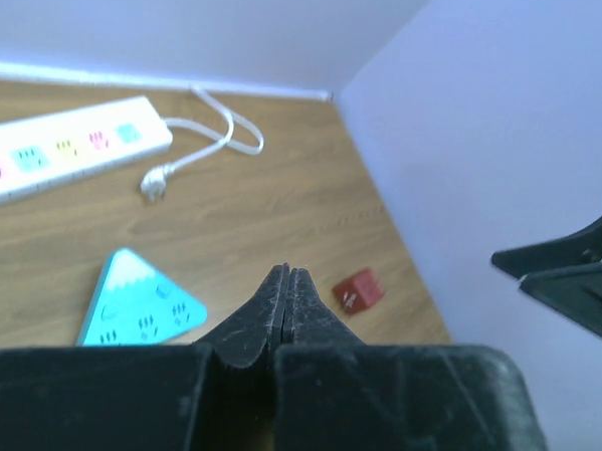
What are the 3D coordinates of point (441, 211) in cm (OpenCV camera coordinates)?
(29.7, -2.9, 82.5)

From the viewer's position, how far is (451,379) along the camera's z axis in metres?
0.032

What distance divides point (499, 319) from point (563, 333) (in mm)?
110

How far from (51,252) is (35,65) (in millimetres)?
265

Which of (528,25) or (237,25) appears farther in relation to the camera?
(528,25)

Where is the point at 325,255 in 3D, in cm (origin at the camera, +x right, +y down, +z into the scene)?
(4.3, 5.4, 70.3)

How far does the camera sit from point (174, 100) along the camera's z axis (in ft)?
2.140

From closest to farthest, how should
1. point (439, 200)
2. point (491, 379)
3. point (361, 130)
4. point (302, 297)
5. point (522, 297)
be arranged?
point (491, 379) < point (302, 297) < point (522, 297) < point (439, 200) < point (361, 130)

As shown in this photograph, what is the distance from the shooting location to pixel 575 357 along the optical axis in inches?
27.43

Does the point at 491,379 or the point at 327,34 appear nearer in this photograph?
the point at 491,379

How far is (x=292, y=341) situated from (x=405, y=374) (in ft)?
0.163

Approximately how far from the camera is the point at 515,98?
695mm

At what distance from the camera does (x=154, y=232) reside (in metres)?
0.533

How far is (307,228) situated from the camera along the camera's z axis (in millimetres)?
706

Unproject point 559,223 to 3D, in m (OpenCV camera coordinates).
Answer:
(0.452, -0.003, 0.677)

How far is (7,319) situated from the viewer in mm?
399

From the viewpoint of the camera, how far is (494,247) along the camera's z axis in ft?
2.500

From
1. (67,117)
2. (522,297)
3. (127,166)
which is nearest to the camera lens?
(67,117)

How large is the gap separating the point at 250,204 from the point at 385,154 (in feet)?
1.278

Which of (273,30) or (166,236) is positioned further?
(273,30)

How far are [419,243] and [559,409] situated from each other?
1.350 ft

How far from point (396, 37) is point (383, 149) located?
23.4cm

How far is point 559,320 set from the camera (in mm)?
703
